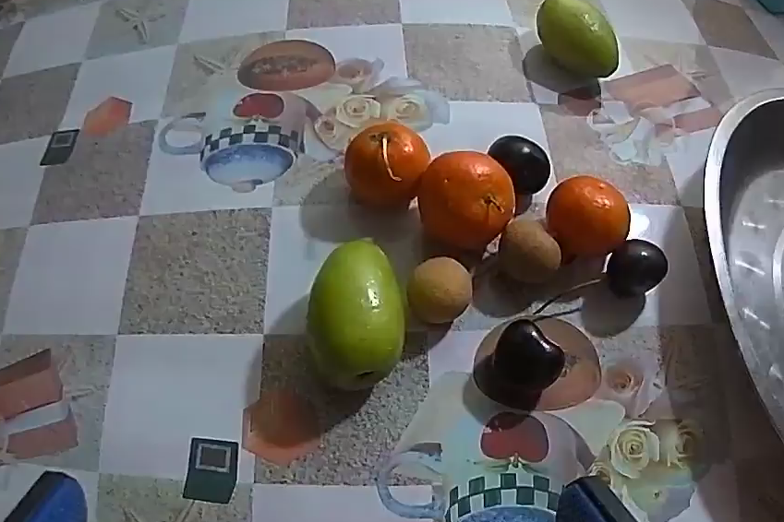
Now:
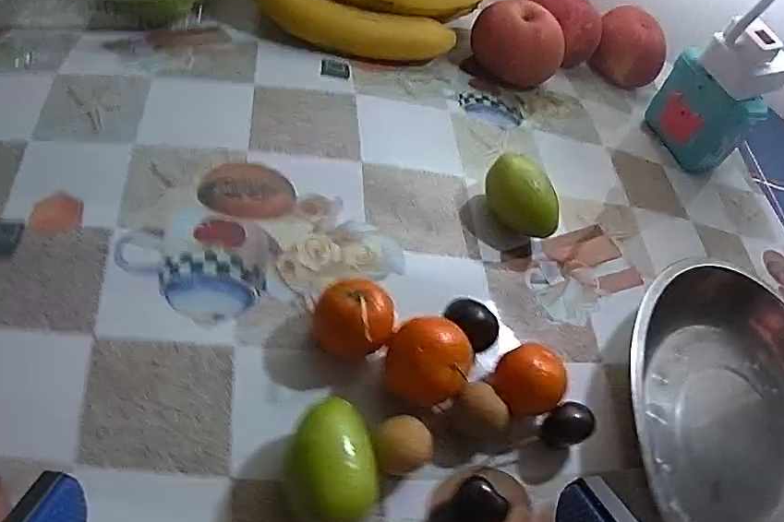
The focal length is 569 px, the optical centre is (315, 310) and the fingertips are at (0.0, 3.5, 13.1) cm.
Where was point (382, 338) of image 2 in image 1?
[413, 179]
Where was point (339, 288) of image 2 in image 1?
[365, 134]
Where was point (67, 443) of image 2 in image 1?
[112, 316]
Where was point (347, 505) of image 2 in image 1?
[366, 351]
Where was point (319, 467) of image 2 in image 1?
[334, 311]
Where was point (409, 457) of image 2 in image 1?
[445, 301]
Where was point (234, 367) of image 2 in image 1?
[270, 227]
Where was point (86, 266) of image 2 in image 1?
[133, 157]
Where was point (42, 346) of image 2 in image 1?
[92, 232]
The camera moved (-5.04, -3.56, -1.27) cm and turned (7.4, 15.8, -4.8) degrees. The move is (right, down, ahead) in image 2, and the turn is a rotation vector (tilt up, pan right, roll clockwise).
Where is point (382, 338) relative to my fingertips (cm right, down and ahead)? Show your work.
In image 1: (413, 179)
Lens distortion: small
Without the rotation = (413, 179) rotated by (-7.4, -15.8, 4.8) degrees = (262, 258)
Shift in x = 262 − 382 = -120 px
Pixels from centre = 262 − 315 = -53 px
Depth = (focal length × move right − pixels from centre × move ahead) / shift = (569 × (-5.04) − (-53) × (-1.27)) / (-120) = (-2867.76 − 67.31) / (-120) = -2935.07 / (-120) = 24.5 cm
Right of the camera = (x − centre x) × depth / focal length = (382 − 315) × 24.5 / 569 = 2.9 cm
Down from the camera = (y − centre y) × depth / focal length = (338 − 310) × 24.5 / 569 = 1.2 cm
Offset = (right, down, depth) − fingertips = (2.9, 1.2, 24.5) − (0.0, 3.5, 13.1) = (2.9, -2.3, 11.4) cm
Is that point where the fingertips would close? no
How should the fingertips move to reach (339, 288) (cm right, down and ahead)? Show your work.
In image 1: (365, 134)
Lens distortion: small
Without the rotation = (365, 134) rotated by (-7.4, -15.8, 4.8) degrees = (219, 209)
Shift in x = 219 − 339 = -120 px
Pixels from centre = 219 − 315 = -96 px
Depth = (focal length × move right − pixels from centre × move ahead) / shift = (569 × (-5.04) − (-96) × (-1.27)) / (-120) = (-2867.76 − 121.92) / (-120) = -2989.68 / (-120) = 24.9 cm
Right of the camera = (x − centre x) × depth / focal length = (339 − 315) × 24.9 / 569 = 1.1 cm
Down from the camera = (y − centre y) × depth / focal length = (288 − 310) × 24.9 / 569 = -1.0 cm
Offset = (right, down, depth) − fingertips = (1.1, -1.0, 24.9) − (0.0, 3.5, 13.1) = (1.1, -4.5, 11.8) cm
Is that point where the fingertips would close? no
